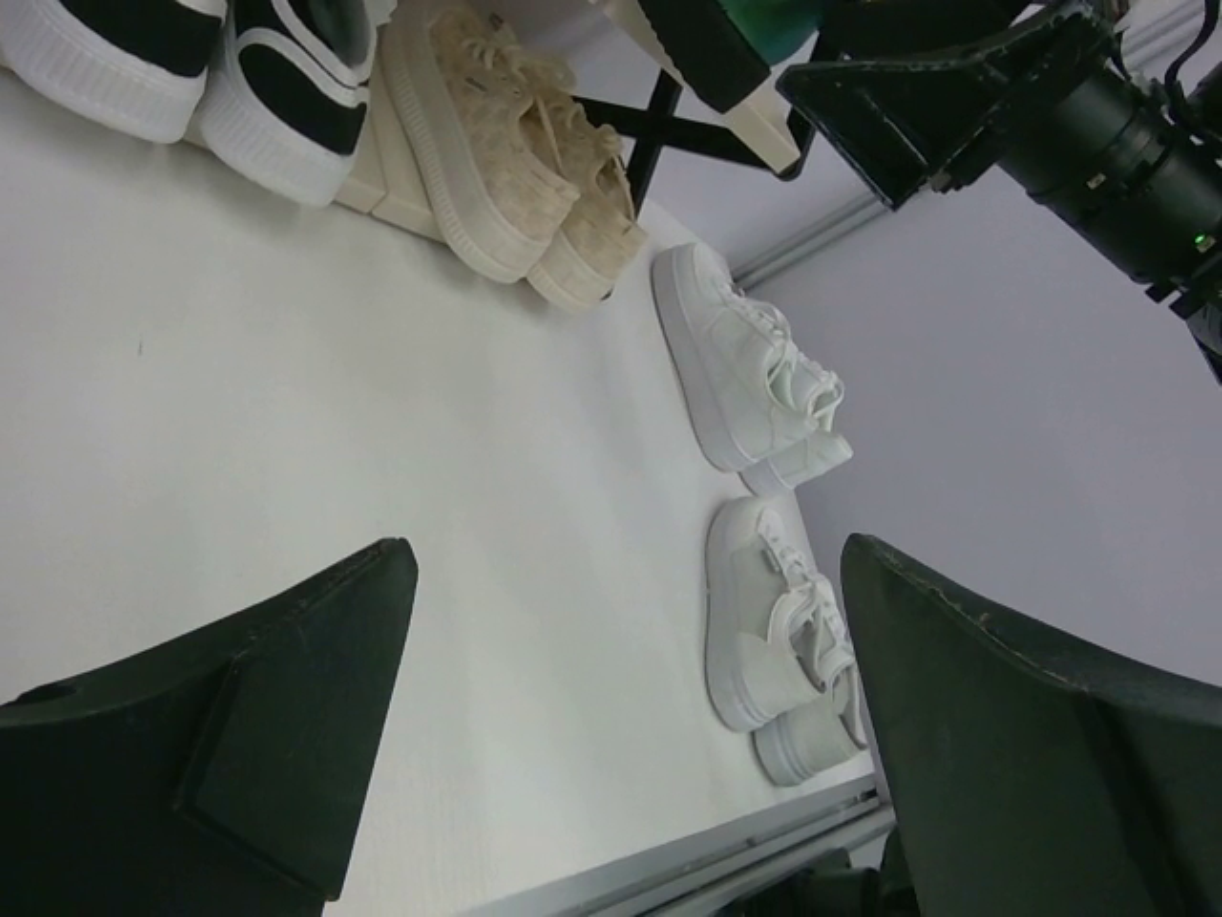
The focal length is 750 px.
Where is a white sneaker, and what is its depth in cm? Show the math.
Pixel: (760, 581)
Edge pixels: (710, 615), (816, 613)
Size in pixels = sqrt((816 - 710)**2 + (615 - 613)**2) = 106 px
True size ~ 9.3 cm
Depth = focal length * true size / size in pixels = 750 * 9.3 / 106 = 65.8 cm
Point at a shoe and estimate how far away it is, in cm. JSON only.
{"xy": [125, 65], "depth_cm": 31.6}
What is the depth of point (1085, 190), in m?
0.336
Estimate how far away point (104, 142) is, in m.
0.376
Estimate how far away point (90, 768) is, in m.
0.062
